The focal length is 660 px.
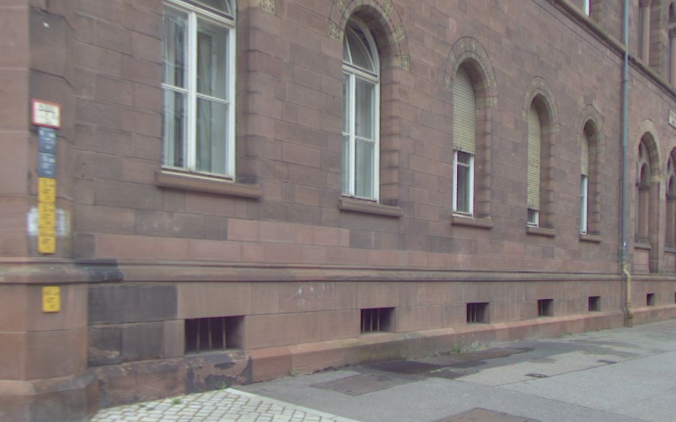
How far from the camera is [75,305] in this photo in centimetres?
539

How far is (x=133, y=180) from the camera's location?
648cm

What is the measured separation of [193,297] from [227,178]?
1.63m

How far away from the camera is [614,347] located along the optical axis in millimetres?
12290

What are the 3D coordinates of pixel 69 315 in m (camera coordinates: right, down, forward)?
(-2.24, 0.83, 5.27)

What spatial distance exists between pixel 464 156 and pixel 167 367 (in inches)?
329

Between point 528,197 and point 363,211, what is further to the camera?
point 528,197

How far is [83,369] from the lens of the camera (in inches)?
217

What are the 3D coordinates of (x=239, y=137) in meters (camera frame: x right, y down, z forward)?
(-1.19, -0.85, 7.98)

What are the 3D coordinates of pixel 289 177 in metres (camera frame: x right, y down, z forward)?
(-0.62, -0.41, 8.33)

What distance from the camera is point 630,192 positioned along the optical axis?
19729 millimetres

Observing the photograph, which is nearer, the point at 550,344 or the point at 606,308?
the point at 550,344

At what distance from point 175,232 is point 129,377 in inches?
62.6

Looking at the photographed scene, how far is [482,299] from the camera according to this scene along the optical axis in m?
12.2

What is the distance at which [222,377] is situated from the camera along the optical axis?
6.96 metres

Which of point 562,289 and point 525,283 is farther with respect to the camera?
point 562,289

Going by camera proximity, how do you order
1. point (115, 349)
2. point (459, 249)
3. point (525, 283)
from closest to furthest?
point (115, 349)
point (459, 249)
point (525, 283)

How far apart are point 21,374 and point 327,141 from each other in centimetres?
511

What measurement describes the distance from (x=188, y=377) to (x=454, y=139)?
7.43 metres

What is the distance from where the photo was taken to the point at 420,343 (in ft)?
33.6

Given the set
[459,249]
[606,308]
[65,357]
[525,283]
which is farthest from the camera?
[606,308]

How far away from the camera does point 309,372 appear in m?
8.11

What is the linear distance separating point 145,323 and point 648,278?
1804cm
